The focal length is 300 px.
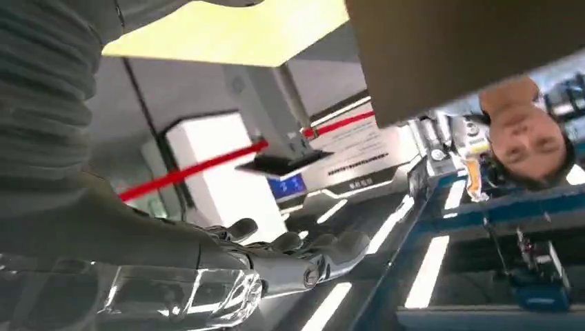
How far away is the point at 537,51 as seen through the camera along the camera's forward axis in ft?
0.795

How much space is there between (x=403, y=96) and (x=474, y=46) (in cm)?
7.4

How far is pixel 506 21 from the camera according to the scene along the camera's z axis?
25.6 centimetres

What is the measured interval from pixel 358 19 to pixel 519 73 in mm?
175

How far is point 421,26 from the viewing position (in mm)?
301

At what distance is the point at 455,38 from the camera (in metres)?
0.281

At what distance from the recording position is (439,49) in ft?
0.949

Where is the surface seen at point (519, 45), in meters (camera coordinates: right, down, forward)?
(0.192, -0.104, 0.249)

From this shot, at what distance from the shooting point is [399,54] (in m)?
0.313

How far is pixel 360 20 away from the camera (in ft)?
1.124

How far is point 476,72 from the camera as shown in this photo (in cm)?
26.9

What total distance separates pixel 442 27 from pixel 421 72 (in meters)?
0.046

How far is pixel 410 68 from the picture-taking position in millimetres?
305

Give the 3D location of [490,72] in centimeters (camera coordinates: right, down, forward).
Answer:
(17.5, -8.5, 26.2)

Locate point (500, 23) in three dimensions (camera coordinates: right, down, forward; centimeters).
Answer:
(18.1, -12.6, 25.8)
